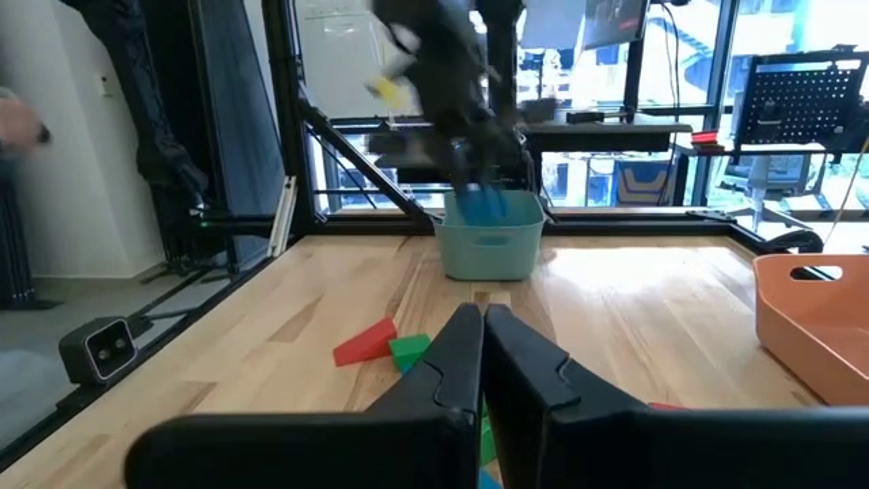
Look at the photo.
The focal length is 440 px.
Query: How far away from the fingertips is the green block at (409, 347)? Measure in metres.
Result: 0.312
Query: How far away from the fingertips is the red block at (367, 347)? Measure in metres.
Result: 0.337
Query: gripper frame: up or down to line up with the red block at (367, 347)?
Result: down
